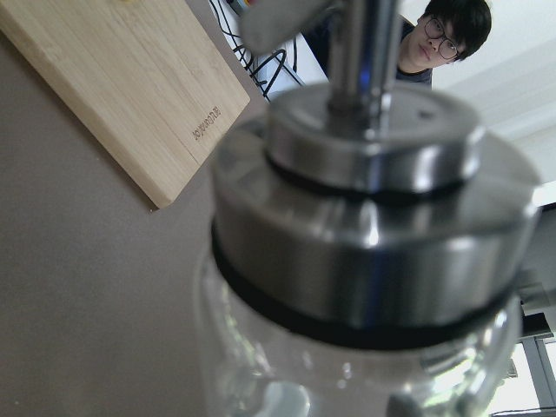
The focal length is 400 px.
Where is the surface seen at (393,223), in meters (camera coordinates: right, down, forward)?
(0.090, 0.013, 0.314)

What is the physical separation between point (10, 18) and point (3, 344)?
0.713ft

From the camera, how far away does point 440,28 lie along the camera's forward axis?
1.22 m

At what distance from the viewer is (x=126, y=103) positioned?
34.0 centimetres

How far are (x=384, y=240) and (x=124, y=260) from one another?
0.643 ft

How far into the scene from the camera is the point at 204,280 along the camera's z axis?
36.3cm

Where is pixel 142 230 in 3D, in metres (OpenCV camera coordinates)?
(-0.112, 0.019, 0.331)

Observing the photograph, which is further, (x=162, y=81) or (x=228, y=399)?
(x=162, y=81)

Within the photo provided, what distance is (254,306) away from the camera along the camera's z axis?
30.9 cm

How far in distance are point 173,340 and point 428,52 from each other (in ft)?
4.11

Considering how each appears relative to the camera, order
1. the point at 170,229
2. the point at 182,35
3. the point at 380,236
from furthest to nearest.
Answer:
the point at 182,35 > the point at 170,229 > the point at 380,236

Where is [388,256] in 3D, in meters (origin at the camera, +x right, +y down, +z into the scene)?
(0.079, 0.036, 0.291)

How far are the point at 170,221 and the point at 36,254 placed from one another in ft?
0.40

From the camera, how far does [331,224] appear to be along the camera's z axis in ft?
0.97

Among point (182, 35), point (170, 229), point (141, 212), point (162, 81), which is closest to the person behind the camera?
point (141, 212)

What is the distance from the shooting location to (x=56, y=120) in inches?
11.75

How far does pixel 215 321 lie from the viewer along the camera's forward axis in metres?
0.34

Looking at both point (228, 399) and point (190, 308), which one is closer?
point (228, 399)

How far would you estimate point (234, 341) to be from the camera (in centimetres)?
31.6

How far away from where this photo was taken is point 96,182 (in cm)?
30.9

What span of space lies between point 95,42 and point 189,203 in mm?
159

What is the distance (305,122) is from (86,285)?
0.22 m

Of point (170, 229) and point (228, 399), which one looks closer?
point (228, 399)
